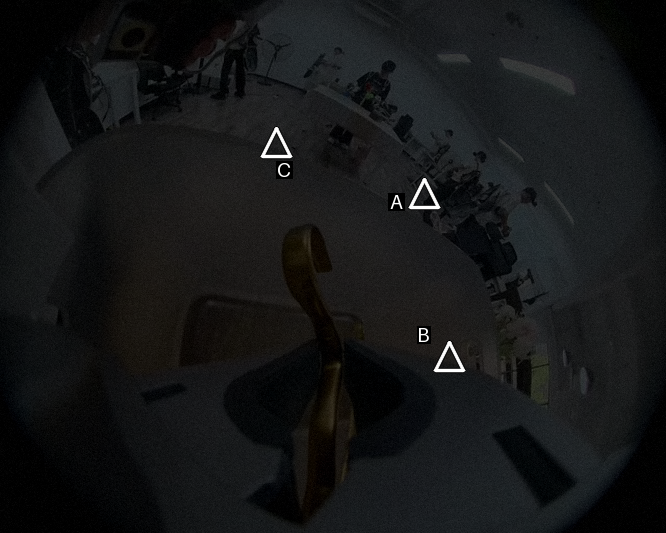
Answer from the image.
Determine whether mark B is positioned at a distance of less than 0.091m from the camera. no
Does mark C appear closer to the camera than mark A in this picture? yes
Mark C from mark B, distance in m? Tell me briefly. Just about 2.35m.
